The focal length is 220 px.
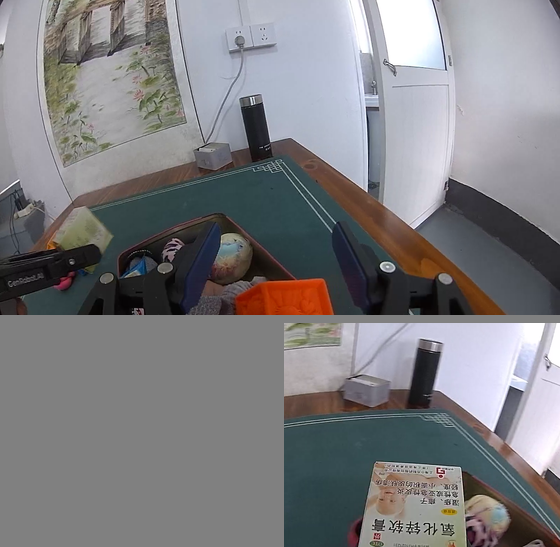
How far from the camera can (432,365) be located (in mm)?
583

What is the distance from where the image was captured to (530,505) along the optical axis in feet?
1.11

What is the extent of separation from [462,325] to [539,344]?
0.35 metres

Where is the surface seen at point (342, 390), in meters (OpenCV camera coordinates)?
(-0.247, -0.148, 0.654)

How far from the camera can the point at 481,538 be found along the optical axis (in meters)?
0.17

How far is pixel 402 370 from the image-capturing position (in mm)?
721

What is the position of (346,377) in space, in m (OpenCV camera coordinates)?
(-0.230, -0.188, 0.642)

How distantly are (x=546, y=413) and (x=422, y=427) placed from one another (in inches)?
34.97

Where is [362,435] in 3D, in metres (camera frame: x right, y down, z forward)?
(-0.118, -0.002, 0.431)

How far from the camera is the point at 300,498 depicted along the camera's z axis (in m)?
0.26

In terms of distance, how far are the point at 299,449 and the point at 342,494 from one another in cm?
14.2

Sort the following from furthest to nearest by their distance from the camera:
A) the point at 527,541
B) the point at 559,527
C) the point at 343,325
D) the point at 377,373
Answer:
1. the point at 377,373
2. the point at 343,325
3. the point at 559,527
4. the point at 527,541

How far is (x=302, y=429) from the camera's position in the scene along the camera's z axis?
1.349 ft

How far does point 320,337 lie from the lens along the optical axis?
54.7cm

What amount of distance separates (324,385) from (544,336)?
85.1 cm

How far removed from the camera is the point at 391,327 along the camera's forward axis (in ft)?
2.06

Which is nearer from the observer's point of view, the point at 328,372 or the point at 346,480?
the point at 346,480

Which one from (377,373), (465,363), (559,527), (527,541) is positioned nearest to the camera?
(527,541)

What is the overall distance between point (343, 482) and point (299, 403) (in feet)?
1.16

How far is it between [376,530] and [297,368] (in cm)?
63.9

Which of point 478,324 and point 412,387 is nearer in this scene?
point 412,387

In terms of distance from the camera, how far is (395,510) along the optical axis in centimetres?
8.8

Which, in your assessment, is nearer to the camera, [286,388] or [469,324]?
[286,388]
